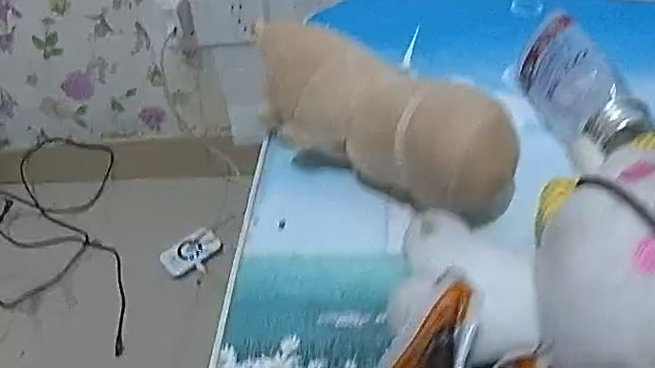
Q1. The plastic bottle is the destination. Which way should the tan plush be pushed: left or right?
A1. Right

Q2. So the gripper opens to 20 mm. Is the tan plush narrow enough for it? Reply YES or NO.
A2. NO

